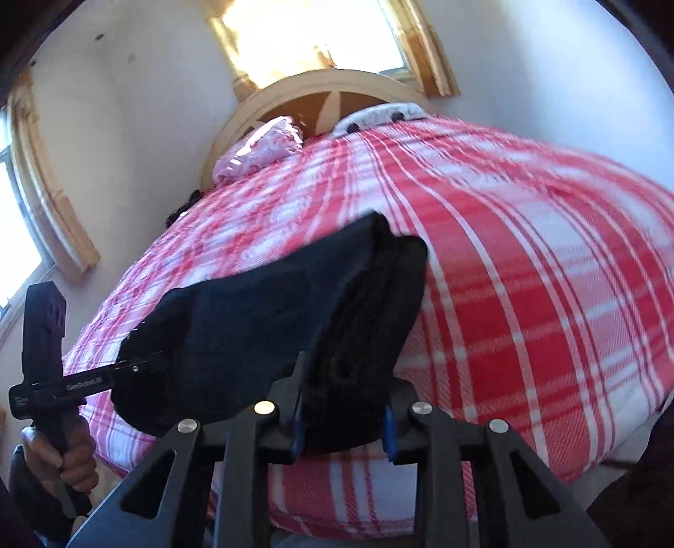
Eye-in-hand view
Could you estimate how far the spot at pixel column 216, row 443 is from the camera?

0.06 m.

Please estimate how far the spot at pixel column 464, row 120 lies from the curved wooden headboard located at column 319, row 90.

The distance is about 1.08 m.

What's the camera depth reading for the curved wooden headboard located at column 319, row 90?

Somewhere near 1.40 m.

